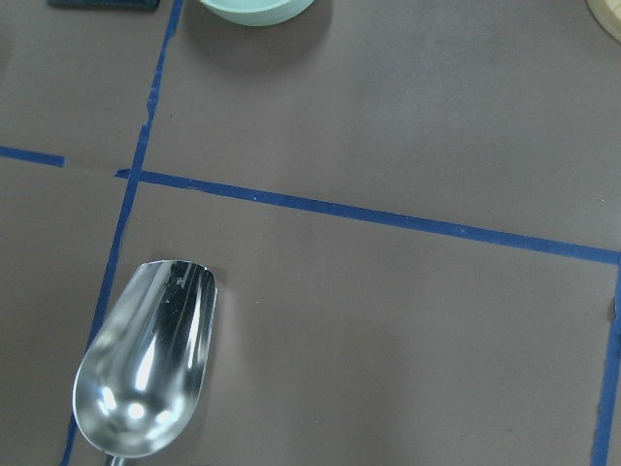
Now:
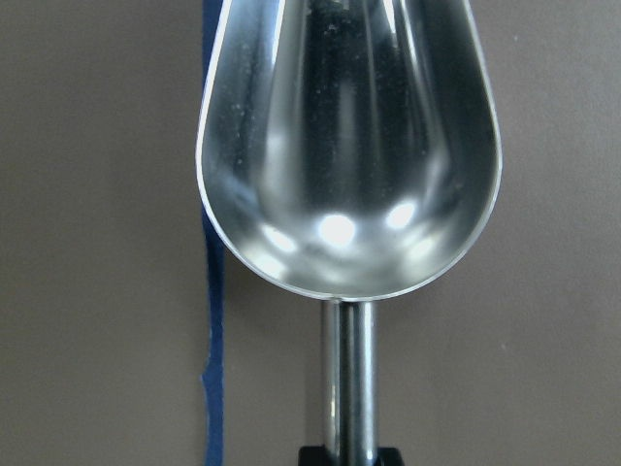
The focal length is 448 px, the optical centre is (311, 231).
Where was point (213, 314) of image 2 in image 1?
[70, 437]
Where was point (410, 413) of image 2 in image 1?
out of view
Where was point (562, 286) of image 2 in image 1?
out of view
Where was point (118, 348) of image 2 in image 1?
[25, 442]
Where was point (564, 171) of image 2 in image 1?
[249, 409]
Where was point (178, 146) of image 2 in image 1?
[74, 350]
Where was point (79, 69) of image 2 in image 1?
[42, 303]
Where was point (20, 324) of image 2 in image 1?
out of view
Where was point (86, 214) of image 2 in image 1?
[28, 372]
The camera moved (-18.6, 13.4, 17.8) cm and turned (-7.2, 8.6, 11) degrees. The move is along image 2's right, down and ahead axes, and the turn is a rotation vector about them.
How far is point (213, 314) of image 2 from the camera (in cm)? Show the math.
In image 1: (70, 437)
Lens distortion: small
With the camera's turn undone = (70, 437) rotated by (7.2, -8.6, -11) degrees = (35, 436)
Disparity in x = 35 - 213 = -178 px
Pixels from centre = 35 - 311 = -276 px
Depth = (focal length × move right - pixels from centre × move ahead) / disparity = (448 × (-18.6) - (-276) × 17.8) / (-178) = (-8332.8 - (-4912.8)) / (-178) = -3420 / (-178) = 19.2 cm
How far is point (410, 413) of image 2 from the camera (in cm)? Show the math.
In image 1: out of view, so can't triangulate
Estimated depth ≈ 18.9 cm
